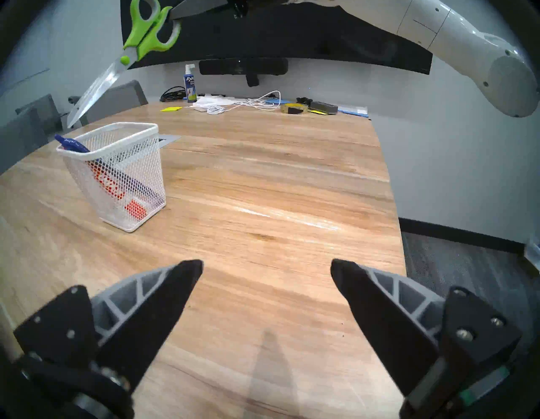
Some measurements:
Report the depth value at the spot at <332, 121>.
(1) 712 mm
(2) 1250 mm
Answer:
1
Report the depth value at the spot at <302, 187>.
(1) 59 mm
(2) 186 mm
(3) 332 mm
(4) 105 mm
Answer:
3
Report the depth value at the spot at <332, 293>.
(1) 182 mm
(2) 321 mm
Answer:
1
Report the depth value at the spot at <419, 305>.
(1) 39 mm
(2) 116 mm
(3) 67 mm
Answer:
3
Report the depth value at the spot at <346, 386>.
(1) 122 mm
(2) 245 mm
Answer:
1
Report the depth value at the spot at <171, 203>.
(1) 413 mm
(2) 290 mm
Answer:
2
